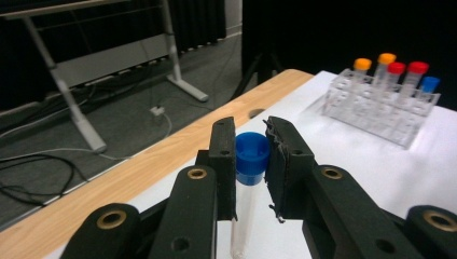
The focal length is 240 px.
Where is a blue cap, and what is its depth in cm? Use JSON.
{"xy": [251, 142], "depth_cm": 10.3}
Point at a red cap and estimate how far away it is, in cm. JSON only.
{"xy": [417, 67], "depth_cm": 35.1}
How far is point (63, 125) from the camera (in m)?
1.517
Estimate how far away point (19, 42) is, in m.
1.528
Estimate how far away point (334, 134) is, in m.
0.424
